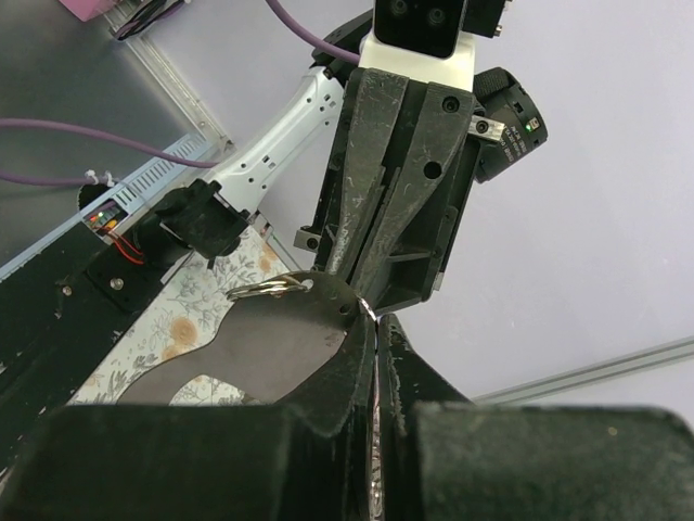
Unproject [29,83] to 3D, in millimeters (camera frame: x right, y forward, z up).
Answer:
(-372, 577, 209)

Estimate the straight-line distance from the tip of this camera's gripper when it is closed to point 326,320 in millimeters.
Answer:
17

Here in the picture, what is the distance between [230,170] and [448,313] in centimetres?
59.1

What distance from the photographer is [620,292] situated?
0.85 metres

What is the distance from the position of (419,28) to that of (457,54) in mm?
22

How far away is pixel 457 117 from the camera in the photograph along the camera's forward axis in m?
0.20

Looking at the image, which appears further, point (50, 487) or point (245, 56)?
point (245, 56)

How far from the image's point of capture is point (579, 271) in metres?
0.85

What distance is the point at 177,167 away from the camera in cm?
72.3

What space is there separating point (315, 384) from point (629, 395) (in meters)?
1.01

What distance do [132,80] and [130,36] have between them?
0.266ft

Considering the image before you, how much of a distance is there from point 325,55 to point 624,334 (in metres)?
0.79

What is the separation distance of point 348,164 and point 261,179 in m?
0.37

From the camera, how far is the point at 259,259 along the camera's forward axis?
31.60 inches

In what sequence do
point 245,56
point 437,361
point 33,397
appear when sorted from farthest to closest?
point 437,361 → point 245,56 → point 33,397

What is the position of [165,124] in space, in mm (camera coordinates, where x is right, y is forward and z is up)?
(-279, 745, 210)

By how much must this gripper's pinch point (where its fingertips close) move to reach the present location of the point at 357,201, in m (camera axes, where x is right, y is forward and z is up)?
(-0.005, 0.038, 0.043)

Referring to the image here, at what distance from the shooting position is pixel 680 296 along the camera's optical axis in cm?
83.4

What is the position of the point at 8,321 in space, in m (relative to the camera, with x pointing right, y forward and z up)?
(-0.315, 0.456, -0.057)

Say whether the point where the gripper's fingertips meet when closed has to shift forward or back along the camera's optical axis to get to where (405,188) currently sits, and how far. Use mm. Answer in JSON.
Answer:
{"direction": "forward", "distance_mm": 43}

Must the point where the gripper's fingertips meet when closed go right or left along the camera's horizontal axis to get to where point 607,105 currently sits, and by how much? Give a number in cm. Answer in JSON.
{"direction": "right", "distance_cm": 38.8}

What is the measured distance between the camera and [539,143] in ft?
0.96

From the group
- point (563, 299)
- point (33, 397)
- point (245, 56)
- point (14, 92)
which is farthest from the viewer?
point (563, 299)

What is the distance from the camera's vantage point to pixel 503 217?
82.6 cm

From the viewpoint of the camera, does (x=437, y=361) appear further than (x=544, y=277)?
Yes

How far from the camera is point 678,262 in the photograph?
2.616 ft
